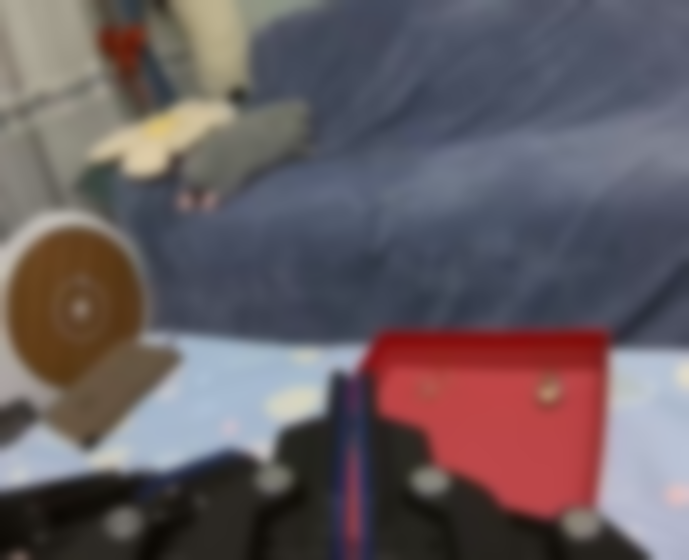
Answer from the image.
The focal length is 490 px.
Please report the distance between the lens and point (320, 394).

530 mm

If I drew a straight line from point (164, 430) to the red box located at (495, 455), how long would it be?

382 mm

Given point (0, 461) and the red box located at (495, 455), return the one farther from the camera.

point (0, 461)

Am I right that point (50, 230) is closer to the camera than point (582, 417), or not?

no

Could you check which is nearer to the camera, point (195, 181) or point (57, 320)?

point (57, 320)

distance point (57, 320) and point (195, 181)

549 mm

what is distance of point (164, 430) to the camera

543 mm

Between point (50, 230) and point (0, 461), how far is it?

726 mm

